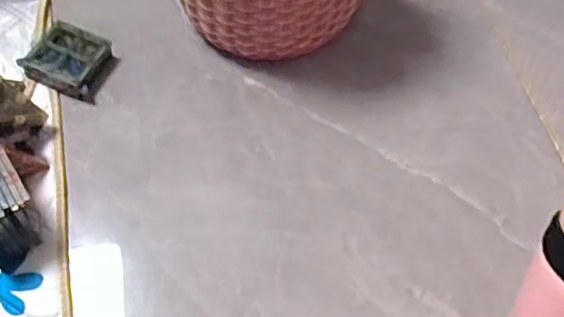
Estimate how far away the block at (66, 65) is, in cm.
71.3
